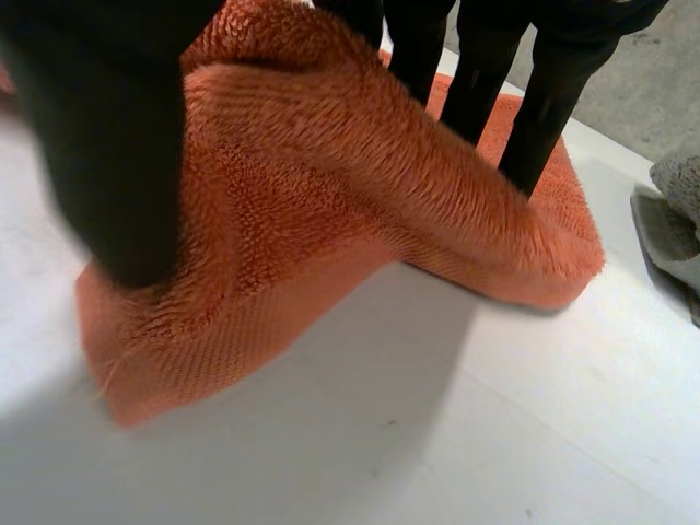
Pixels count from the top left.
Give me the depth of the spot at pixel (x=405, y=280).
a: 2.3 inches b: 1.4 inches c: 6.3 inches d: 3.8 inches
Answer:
c
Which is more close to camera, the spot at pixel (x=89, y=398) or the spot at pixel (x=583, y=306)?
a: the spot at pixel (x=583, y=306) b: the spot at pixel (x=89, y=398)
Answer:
b
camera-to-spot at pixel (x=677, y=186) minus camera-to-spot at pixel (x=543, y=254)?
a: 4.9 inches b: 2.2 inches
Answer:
a
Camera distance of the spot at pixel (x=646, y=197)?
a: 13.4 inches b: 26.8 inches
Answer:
a
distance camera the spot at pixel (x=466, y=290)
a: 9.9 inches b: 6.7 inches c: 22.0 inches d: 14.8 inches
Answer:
b
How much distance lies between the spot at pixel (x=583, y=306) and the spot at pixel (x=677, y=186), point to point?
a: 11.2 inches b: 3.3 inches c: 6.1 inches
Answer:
c
